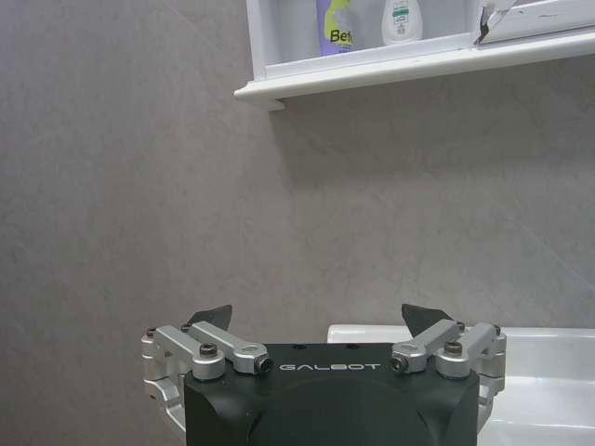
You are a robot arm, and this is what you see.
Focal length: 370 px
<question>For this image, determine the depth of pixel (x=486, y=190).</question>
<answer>52.8 cm.</answer>
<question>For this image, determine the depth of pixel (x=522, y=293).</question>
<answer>54.0 cm.</answer>
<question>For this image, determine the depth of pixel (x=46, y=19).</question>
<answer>66.5 cm.</answer>
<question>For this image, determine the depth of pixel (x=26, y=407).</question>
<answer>86.7 cm.</answer>
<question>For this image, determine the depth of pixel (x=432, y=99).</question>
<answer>52.5 cm.</answer>
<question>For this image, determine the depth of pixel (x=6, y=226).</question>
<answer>77.9 cm.</answer>
